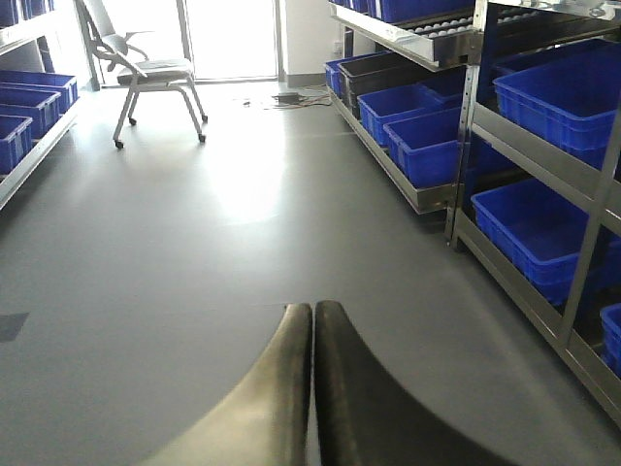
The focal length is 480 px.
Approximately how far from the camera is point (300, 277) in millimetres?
1779

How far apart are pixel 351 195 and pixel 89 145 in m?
1.81

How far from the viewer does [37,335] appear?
1.54 metres

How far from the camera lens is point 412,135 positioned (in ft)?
6.98

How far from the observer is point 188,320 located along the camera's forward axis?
1.58 meters

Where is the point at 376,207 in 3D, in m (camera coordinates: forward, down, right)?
(2.239, -0.049, 0.314)

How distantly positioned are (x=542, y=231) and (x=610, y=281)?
38.8 centimetres

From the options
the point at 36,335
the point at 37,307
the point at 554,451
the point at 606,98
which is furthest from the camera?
the point at 37,307

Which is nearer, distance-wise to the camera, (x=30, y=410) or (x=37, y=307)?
(x=30, y=410)

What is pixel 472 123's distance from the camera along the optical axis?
5.339 feet

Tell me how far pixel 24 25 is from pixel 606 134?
266.3cm

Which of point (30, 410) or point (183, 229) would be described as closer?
point (30, 410)

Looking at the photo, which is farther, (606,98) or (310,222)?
(310,222)

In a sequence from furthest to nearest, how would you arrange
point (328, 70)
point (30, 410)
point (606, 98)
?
point (328, 70) > point (606, 98) > point (30, 410)

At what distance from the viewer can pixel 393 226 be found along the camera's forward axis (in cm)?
207.4

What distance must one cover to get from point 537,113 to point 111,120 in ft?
10.15

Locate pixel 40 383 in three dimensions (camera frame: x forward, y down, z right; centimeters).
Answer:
(136.3, 46.8, -75.8)

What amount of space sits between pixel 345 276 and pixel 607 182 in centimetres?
94.3

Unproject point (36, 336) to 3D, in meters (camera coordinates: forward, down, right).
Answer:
(1.537, 0.377, -0.866)

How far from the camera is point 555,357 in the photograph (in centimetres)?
138.6

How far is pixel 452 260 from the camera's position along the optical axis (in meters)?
1.84

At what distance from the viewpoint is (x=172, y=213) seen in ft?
7.43

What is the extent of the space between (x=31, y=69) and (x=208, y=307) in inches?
97.31
